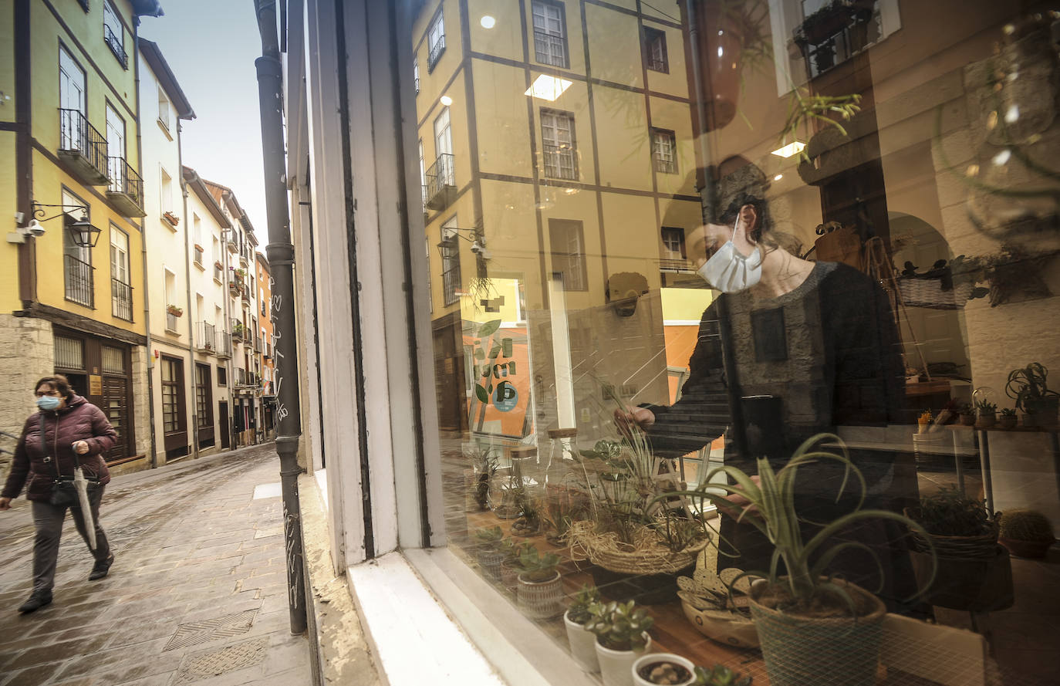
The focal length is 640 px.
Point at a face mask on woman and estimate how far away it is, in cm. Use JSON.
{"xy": [733, 267], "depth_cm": 124.4}
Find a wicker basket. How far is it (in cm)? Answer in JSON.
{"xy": [628, 552], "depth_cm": 161.9}
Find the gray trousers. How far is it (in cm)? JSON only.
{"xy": [53, 533], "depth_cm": 489.8}
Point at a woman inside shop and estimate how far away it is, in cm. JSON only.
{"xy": [791, 384], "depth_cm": 115.3}
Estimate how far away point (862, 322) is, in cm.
115.7
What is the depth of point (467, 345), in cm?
212.3
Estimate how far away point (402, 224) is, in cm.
193.2
